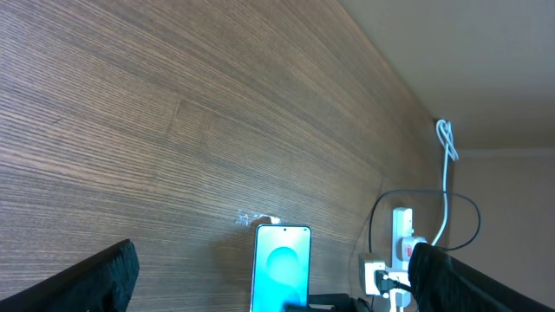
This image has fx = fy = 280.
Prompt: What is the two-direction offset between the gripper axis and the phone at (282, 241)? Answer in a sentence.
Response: The sideways and vertical offset from the gripper's axis to the phone at (282, 241) is 0.2 in to the right and 6.7 in down.

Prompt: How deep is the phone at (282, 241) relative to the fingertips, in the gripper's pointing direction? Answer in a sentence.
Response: Depth-wise, along the approach, the phone at (282, 241) lies in front of the fingers by 7.5 in.

